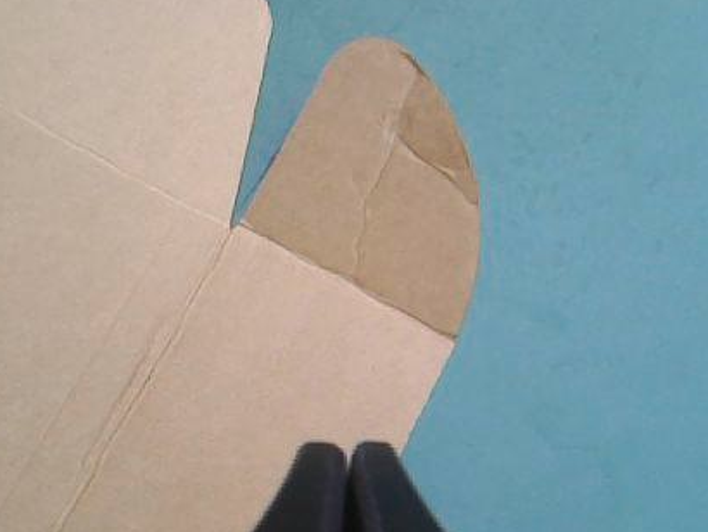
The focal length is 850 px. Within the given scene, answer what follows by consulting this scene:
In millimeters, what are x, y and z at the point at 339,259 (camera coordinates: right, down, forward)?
(-6, -2, 340)

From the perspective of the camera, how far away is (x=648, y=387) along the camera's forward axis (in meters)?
0.340

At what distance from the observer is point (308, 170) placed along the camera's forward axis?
0.347 meters

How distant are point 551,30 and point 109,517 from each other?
0.878 feet

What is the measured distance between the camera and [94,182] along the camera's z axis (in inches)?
13.20

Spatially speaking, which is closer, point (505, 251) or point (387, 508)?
point (387, 508)

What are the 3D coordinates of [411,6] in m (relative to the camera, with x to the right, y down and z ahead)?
(0.025, -0.112, 0.370)

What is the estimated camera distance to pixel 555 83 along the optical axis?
368 mm

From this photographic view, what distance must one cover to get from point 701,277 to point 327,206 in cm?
15.6

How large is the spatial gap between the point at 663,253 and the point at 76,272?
0.235 m

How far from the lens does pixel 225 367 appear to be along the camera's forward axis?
325 millimetres

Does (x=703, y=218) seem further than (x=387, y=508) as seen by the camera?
Yes

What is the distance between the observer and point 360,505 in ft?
0.322

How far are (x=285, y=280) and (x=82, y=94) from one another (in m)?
0.112

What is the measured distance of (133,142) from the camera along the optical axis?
341mm

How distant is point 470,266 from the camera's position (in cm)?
34.4

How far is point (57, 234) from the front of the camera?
0.329 m

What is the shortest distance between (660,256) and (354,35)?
0.514 feet

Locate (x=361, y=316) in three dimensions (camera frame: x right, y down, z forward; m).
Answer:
(0.003, 0.020, 0.335)
